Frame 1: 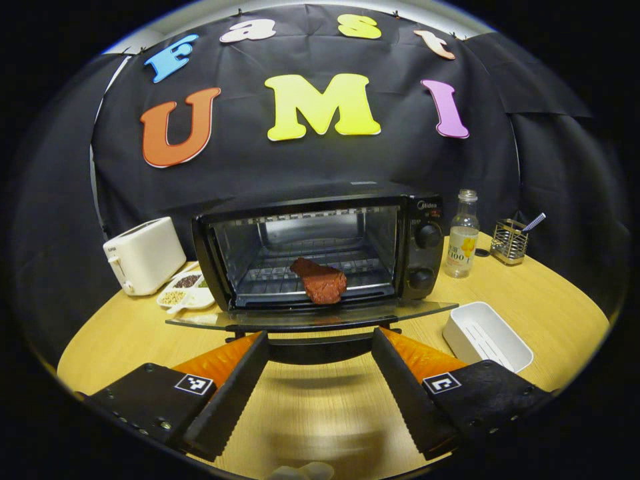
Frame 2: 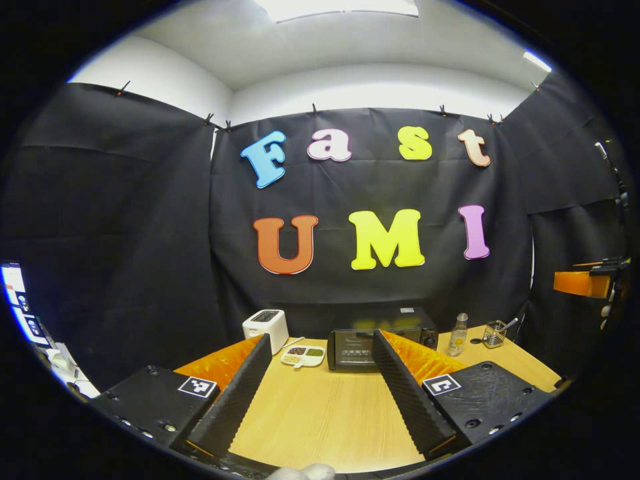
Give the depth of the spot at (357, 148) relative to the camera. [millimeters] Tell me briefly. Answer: Depth: 961 millimeters.
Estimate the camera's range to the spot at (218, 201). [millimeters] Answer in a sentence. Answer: I'd estimate 934 millimeters.
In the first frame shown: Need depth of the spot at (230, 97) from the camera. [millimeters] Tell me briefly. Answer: 465 millimeters or so.
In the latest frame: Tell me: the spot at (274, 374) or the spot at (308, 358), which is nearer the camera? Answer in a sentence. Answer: The nearer one is the spot at (274, 374).
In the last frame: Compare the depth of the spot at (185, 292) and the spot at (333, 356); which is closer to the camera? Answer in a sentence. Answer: It's the spot at (333, 356).
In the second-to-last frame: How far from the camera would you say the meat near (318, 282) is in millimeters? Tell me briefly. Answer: 292 millimeters or so.
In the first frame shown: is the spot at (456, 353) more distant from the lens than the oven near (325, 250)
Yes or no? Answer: no
